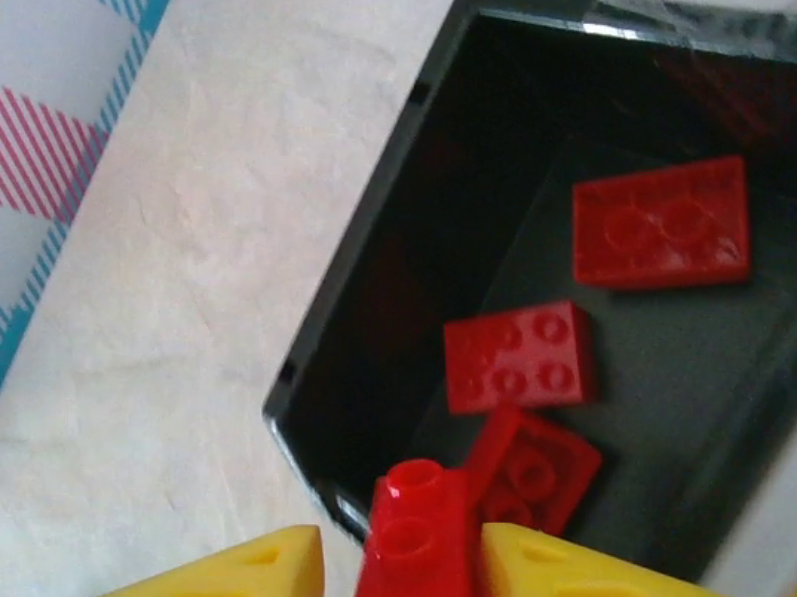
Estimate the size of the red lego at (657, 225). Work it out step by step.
True span ≈ 4.8 cm
Edges: (574, 232), (747, 218)
Apparent span = √((747 − 574)² + (232 − 218)²) = 174 px
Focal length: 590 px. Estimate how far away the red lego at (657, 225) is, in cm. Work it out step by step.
Distance from the camera = focal length × true span / apparent span = 590 × 4.8 / 174 = 16.3 cm
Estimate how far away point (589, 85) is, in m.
0.170
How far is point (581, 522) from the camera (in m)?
0.192
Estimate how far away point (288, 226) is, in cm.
30.3
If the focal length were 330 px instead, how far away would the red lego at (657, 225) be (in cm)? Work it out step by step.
Distance from the camera = focal length × true span / apparent span = 330 × 4.8 / 174 = 9.1 cm
